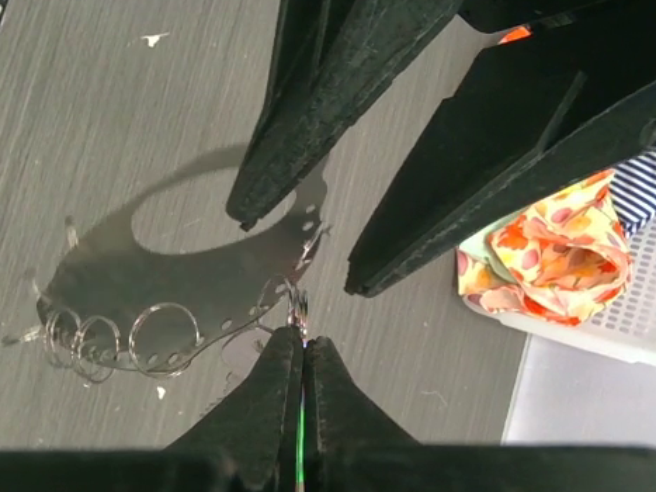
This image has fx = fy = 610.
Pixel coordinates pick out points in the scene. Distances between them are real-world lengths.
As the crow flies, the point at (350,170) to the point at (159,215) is 8.1 inches.
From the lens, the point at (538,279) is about 27.4 inches away.
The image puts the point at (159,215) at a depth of 19.1 inches.
